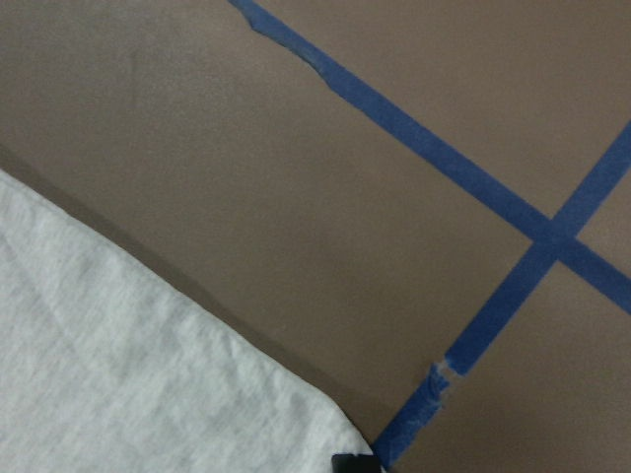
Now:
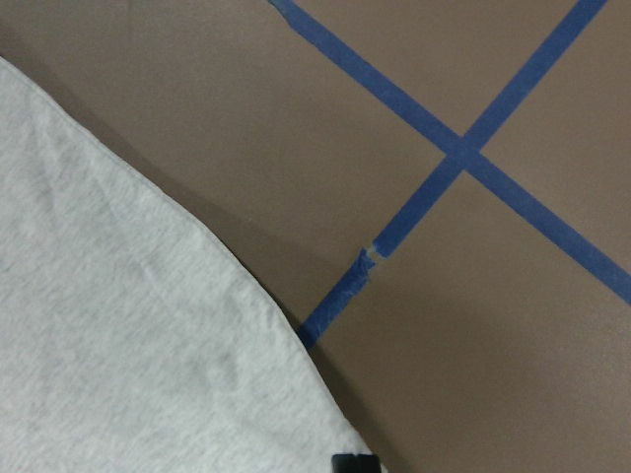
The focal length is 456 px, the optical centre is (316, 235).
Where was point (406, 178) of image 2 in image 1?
[484, 272]
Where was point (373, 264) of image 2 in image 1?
[446, 384]
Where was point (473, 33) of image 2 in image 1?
[556, 92]
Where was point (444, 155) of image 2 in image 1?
[530, 242]
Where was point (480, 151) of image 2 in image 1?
[577, 236]
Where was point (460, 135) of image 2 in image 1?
[550, 217]
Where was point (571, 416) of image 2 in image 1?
out of view
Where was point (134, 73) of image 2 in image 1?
[139, 146]
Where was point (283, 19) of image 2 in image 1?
[321, 79]
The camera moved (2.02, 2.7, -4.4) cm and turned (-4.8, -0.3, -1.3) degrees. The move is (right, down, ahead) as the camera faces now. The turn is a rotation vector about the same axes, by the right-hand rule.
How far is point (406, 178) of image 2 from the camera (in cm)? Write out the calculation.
Same point in image 1: (484, 272)
Lens distortion: small
Without the rotation = (484, 272) rotated by (4.8, 0.3, 1.3) degrees = (486, 238)
Disparity in x = 486 - 406 = 80 px
Pixels from centre = 486 - 316 = 170 px
Depth = (focal length * move right - pixels from centre * move ahead) / disparity = (456 * 2.02 - 170 * (-4.4)) / 80 = (921.12 - (-748)) / 80 = 1669.12 / 80 = 20.9 cm
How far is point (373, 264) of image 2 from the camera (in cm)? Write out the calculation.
Same point in image 1: (446, 384)
Lens distortion: small
Without the rotation = (446, 384) rotated by (4.8, 0.3, 1.3) degrees = (443, 346)
Disparity in y = 346 - 264 = 82 px
Pixels from centre = 346 - 235 = 111 px
Depth = (focal length * move down - pixels from centre * move ahead) / disparity = (456 * 2.7 - 111 * (-4.4)) / 82 = (1231.2 - (-488.4)) / 82 = 1719.6 / 82 = 21.0 cm
